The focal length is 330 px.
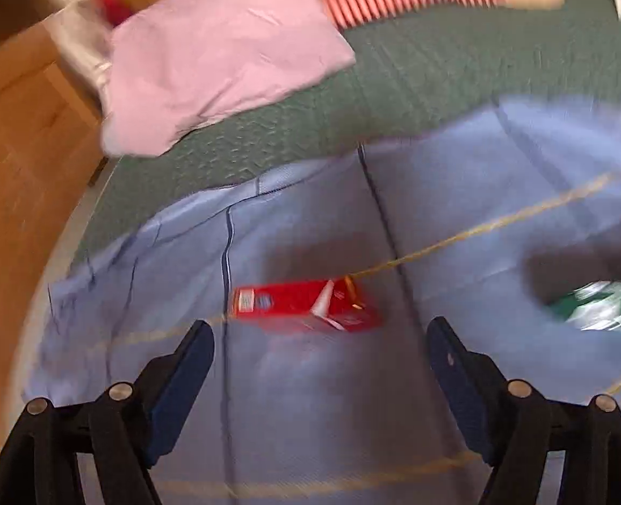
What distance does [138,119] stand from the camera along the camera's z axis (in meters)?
0.54

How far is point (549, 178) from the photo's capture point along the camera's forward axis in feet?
0.73

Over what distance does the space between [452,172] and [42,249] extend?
0.73 metres

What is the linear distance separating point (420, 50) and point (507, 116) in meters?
0.22

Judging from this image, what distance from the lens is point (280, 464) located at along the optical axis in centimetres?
20.2

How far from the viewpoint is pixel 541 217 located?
0.21m

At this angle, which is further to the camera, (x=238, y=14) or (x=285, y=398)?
(x=238, y=14)

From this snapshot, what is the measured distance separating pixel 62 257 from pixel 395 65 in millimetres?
722

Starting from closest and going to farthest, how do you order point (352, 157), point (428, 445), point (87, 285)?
point (428, 445) → point (352, 157) → point (87, 285)

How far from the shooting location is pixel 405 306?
0.23 m

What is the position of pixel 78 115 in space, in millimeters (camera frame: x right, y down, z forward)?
(-618, -349, 660)

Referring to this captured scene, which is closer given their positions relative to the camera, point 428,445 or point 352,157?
point 428,445

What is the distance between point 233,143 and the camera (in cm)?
46.6

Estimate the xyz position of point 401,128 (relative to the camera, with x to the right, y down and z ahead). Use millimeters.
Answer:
(98, -134, 332)

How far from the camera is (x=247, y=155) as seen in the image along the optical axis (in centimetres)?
42.7

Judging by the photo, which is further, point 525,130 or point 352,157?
point 352,157

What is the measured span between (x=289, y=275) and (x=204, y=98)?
0.40 metres

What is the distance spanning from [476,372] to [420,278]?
0.16 meters

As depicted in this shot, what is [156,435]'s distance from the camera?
6.6 cm

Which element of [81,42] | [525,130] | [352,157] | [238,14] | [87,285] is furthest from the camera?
[81,42]

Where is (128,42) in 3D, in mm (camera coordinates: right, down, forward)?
(-414, -458, 542)

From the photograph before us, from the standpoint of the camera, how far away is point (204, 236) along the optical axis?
1.205ft

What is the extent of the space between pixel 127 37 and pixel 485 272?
0.81 metres
